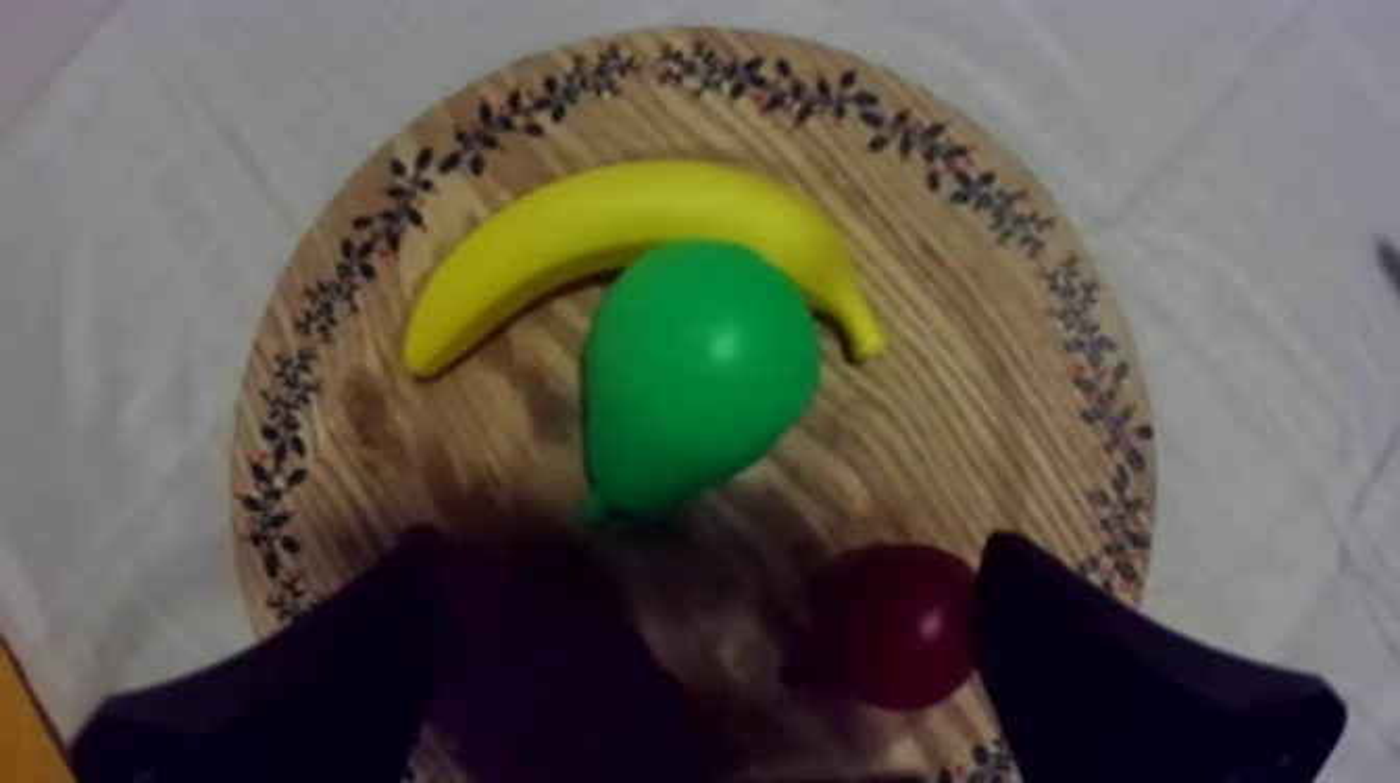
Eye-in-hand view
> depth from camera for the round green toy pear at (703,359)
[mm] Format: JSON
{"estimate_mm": 213}
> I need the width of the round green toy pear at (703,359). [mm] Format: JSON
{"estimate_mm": 65}
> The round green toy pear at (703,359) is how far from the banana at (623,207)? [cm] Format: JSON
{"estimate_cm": 6.9}
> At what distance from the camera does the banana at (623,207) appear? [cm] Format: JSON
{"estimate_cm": 25.2}
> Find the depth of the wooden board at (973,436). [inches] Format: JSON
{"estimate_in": 10.4}
